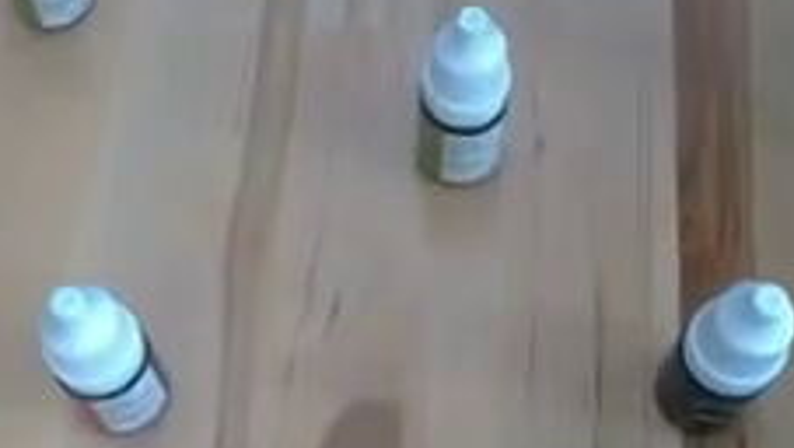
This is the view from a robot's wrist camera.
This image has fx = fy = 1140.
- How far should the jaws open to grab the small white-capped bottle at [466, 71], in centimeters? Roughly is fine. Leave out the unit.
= 2
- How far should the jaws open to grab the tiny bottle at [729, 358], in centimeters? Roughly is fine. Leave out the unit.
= 2
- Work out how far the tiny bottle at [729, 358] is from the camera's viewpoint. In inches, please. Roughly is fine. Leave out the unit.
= 8
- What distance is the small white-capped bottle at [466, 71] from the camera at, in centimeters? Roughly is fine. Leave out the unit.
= 22
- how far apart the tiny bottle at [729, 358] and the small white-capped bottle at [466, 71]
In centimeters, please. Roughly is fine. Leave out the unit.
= 7
